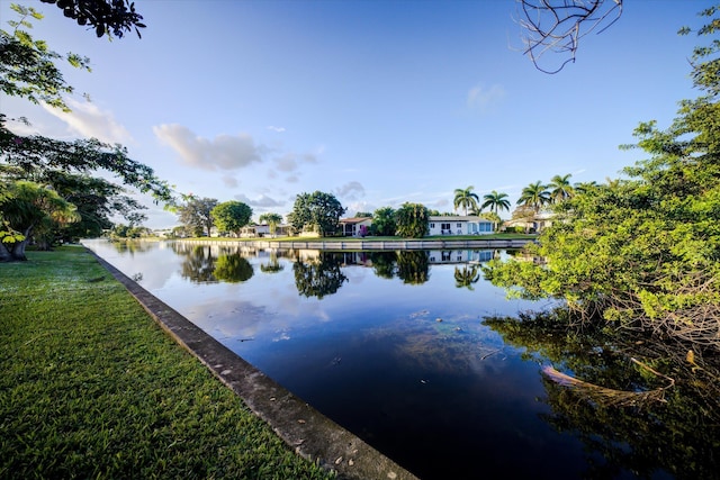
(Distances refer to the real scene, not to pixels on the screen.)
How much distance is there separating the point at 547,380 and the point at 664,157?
10.5 meters

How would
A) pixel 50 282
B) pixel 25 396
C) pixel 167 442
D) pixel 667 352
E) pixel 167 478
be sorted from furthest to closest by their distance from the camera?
pixel 50 282
pixel 667 352
pixel 25 396
pixel 167 442
pixel 167 478

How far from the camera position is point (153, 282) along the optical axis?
576 inches

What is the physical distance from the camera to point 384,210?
162 ft

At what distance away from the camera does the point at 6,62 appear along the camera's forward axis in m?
3.97

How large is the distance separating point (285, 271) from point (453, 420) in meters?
15.8

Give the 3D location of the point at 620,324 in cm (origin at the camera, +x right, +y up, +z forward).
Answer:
(655, -212, 680)

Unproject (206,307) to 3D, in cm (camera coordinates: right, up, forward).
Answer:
(-548, -241, 965)

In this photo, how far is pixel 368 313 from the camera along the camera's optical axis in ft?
29.4

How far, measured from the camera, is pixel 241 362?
4.37m

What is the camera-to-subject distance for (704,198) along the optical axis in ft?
17.2

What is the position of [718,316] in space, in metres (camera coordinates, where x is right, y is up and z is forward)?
(6.17, -1.32, 4.66)

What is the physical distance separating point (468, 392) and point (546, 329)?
401cm

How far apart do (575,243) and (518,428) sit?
4.86m

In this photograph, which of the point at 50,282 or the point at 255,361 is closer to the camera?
the point at 255,361

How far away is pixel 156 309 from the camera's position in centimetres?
697

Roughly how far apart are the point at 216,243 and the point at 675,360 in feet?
228

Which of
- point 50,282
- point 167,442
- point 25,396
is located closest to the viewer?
point 167,442

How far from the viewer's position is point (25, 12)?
3.44 metres

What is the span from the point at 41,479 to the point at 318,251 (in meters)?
33.7

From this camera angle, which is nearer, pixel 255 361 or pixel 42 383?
pixel 42 383

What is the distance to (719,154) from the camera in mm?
8820

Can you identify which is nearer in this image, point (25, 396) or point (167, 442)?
point (167, 442)
